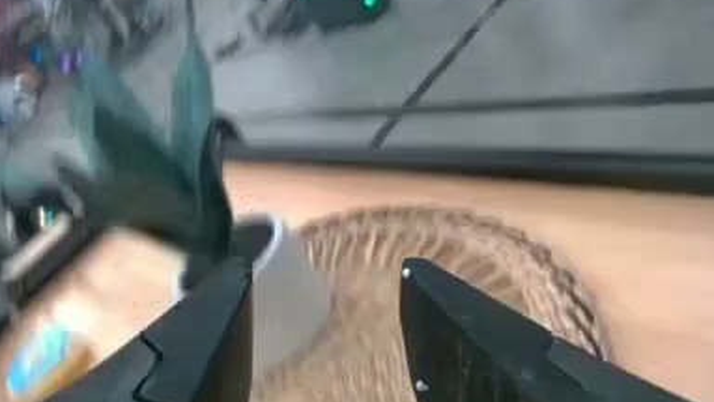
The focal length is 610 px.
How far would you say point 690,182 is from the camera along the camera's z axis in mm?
387

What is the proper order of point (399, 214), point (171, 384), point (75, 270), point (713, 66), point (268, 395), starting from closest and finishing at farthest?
point (171, 384)
point (268, 395)
point (399, 214)
point (75, 270)
point (713, 66)

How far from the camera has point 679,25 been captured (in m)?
1.89

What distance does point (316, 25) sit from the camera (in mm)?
3306

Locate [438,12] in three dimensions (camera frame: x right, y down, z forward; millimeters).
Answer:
(369, -883, 2851)

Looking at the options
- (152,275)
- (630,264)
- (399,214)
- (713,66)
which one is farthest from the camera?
(713,66)

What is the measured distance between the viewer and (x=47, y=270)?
0.75 meters

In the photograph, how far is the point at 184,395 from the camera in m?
0.06

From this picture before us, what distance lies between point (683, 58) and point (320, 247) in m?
1.60

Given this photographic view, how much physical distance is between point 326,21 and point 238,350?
331.3 cm

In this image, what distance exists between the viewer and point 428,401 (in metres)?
0.09

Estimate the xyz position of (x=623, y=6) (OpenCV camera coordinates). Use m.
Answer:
(0.890, -0.660, 2.134)

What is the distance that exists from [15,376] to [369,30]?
2.78m

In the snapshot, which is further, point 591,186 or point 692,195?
point 591,186

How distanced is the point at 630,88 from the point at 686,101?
0.529ft

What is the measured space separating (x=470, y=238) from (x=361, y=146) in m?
0.20

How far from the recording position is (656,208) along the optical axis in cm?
39.3

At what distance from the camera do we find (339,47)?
314.1cm

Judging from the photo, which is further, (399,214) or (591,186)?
(399,214)

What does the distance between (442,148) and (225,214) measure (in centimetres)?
21.6

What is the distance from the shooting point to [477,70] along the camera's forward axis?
224.3cm

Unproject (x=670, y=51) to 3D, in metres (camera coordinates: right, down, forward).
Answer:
(0.879, -0.427, 1.810)

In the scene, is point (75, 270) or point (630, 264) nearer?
point (630, 264)
